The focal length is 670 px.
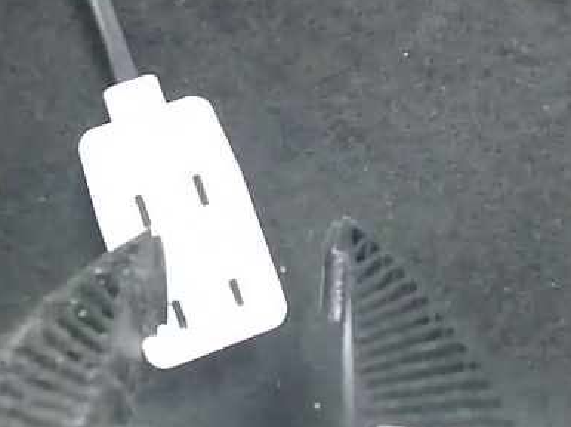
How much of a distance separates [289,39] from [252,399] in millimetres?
83

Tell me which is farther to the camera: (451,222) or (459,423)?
(451,222)

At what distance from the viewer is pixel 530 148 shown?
0.170 metres

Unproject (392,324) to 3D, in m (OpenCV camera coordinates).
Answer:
(0.016, 0.017, 0.105)

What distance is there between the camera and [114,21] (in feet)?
0.468

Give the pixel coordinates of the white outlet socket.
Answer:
(182, 216)

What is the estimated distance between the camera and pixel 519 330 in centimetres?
17.1

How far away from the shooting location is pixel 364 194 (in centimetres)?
16.0

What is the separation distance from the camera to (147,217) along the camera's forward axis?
136 mm

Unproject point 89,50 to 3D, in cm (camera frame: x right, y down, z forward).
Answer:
(-4.3, -3.6, 14.2)

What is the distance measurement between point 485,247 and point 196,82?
3.15 inches

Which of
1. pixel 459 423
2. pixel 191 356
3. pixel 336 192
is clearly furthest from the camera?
pixel 336 192

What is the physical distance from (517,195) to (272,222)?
6.1cm

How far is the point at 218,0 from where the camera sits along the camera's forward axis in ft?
0.487

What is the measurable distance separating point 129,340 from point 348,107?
7.9 centimetres

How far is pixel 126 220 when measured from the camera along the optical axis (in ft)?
0.445

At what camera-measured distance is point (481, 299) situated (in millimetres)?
169

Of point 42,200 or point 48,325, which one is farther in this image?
point 42,200
